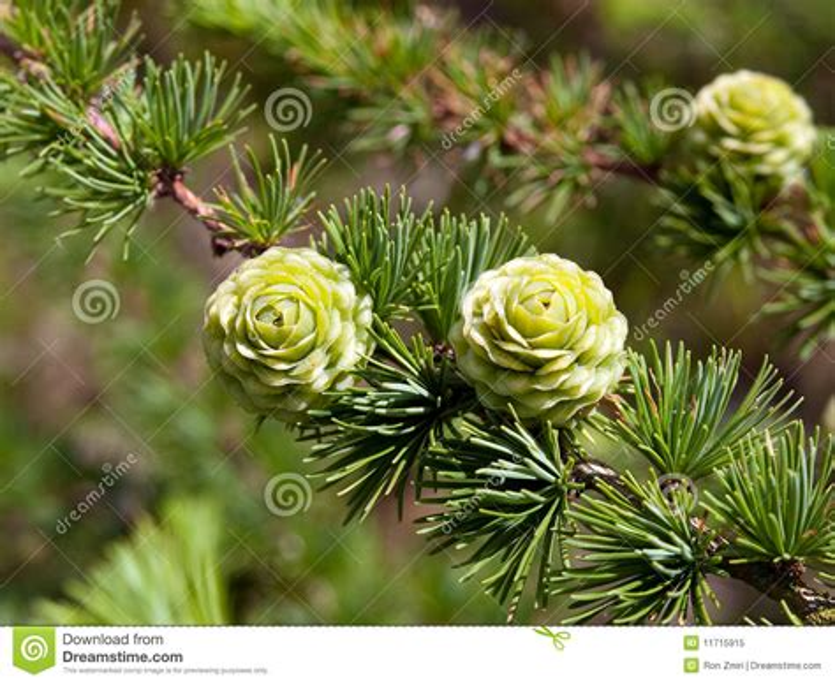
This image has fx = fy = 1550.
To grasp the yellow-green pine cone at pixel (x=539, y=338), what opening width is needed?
Around 28 mm across.
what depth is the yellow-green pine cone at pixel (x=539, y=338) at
I'd say 250 mm.
